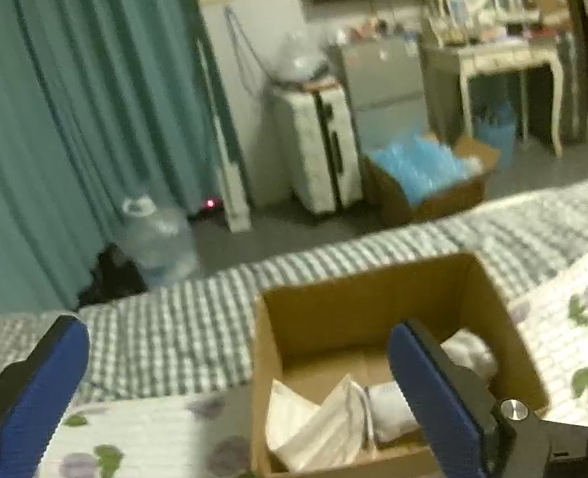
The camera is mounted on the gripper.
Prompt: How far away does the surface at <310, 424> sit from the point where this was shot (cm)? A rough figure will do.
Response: 30 centimeters

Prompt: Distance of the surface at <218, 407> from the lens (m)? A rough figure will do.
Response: 0.42 meters

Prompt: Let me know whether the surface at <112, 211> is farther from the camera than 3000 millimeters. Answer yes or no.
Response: no

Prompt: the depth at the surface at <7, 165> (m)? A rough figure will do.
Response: 1.34 meters

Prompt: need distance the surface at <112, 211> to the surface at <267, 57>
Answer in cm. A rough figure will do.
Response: 122 centimeters

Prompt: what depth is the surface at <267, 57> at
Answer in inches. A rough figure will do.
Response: 78 inches

